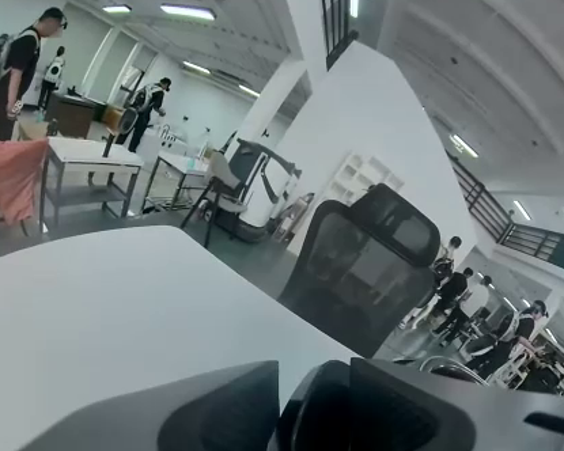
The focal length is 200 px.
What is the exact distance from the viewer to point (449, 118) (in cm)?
542.8

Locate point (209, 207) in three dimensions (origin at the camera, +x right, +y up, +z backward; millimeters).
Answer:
(-882, 234, -2538)

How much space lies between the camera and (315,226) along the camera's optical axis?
2.285 ft

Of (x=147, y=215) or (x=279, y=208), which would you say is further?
(x=279, y=208)

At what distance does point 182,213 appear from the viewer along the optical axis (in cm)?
246.5

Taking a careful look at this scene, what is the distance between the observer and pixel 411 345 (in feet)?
7.718

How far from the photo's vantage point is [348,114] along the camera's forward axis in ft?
10.684

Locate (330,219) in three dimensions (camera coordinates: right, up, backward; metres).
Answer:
(0.166, 0.023, -0.692)

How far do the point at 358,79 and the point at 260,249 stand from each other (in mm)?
3346

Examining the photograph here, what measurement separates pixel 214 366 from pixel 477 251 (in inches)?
257.00

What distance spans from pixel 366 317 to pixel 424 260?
11.84 inches

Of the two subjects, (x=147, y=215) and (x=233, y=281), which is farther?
(x=147, y=215)

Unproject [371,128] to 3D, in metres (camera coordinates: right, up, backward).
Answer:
(1.450, 1.687, -3.172)

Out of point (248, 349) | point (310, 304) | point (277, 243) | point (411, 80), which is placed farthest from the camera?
point (411, 80)

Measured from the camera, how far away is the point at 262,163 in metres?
2.317

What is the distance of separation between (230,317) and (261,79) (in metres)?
6.052

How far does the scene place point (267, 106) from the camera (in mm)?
2702

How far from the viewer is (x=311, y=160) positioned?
3458mm

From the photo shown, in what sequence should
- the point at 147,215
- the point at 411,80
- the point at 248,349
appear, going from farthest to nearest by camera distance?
1. the point at 411,80
2. the point at 147,215
3. the point at 248,349

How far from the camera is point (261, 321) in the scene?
0.382 metres

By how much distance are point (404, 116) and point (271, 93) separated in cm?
223.3

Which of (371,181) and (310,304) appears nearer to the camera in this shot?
(310,304)

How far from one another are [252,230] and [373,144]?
95.94 inches
